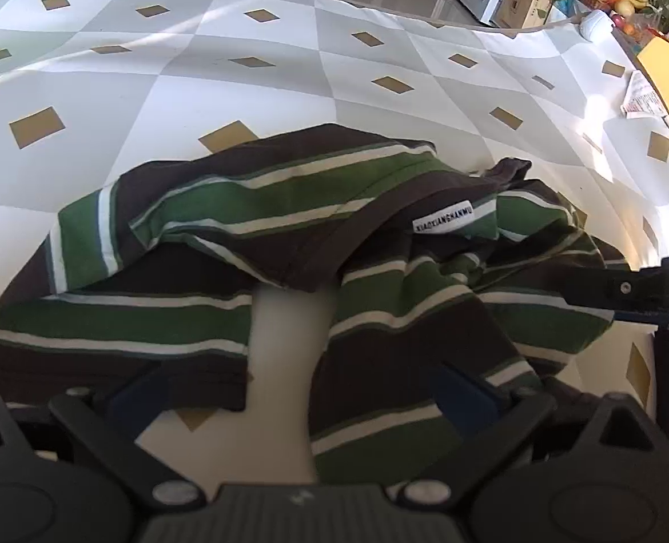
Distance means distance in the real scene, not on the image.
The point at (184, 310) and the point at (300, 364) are 6.6 centimetres apart.
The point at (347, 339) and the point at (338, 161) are 9.0 centimetres apart.
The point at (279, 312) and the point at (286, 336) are 1.5 centimetres apart.
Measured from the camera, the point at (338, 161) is 21.5 centimetres away.
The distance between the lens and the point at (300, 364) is 21.5 centimetres.
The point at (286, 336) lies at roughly 22.1 centimetres from the camera.
